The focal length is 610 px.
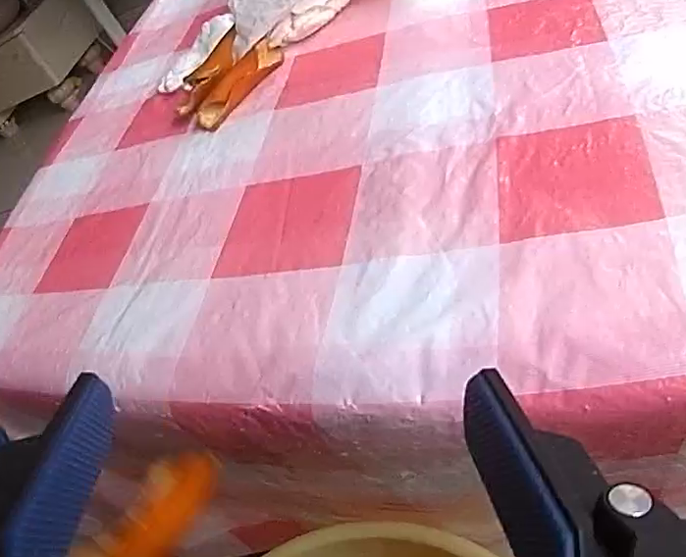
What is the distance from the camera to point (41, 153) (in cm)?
146.9

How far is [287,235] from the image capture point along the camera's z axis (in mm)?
235

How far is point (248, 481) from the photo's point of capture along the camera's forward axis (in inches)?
10.62

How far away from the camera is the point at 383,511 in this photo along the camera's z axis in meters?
0.29

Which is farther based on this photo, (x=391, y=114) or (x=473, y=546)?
(x=473, y=546)

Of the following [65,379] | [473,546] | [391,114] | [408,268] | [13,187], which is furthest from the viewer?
[13,187]

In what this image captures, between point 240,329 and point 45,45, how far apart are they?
1574 mm

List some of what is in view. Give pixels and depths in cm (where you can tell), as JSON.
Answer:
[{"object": "checked table", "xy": [534, 162], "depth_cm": 20.8}, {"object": "orange peel", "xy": [156, 520]}]

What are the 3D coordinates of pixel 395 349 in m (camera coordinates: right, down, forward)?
(0.016, 0.022, 0.182)

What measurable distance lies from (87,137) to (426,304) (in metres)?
0.28

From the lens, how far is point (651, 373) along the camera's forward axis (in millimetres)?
144

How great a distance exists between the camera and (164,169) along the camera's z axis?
304mm

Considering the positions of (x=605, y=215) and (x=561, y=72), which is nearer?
(x=605, y=215)

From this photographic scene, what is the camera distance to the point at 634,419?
14.8 centimetres

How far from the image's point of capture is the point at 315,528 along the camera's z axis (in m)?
0.39

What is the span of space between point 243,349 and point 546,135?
0.14m

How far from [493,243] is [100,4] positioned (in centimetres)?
163.7

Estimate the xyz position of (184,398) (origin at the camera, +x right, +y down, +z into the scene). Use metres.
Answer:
(-0.054, 0.042, 0.201)
